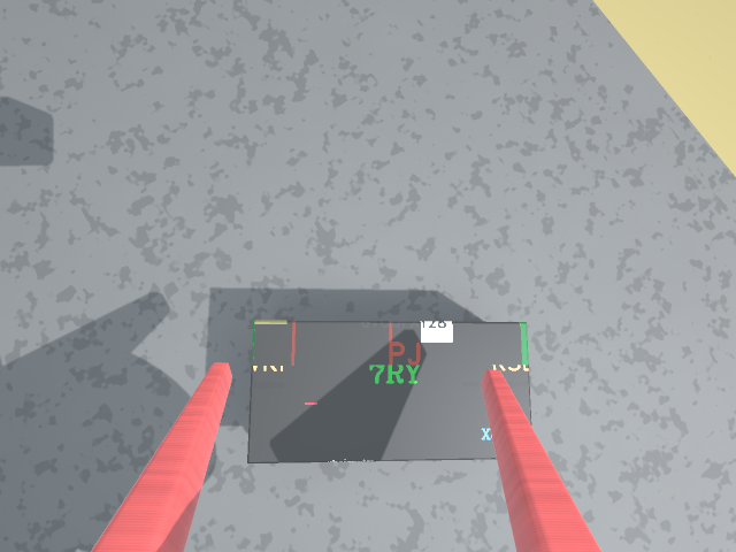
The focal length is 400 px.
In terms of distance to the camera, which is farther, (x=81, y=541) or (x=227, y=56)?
(x=227, y=56)

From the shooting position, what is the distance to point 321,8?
0.793 ft

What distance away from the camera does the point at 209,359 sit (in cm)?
21.0

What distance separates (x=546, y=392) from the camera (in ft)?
0.721

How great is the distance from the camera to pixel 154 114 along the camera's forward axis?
0.740ft

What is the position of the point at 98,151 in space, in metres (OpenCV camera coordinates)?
(-0.147, -0.068, 0.221)

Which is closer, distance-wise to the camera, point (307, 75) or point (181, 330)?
point (181, 330)

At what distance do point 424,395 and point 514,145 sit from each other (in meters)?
0.157

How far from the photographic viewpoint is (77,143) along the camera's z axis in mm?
221

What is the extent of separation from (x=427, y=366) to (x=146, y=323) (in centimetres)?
14.6

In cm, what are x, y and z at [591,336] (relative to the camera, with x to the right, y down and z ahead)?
(12.5, 3.4, 22.6)

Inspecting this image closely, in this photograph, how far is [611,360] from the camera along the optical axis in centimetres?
22.5

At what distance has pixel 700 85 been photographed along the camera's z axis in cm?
102.4

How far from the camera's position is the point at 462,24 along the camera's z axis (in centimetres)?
24.7

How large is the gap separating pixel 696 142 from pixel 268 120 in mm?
258

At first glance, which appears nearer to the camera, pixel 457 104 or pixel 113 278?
pixel 113 278

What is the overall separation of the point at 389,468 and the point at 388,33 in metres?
0.247
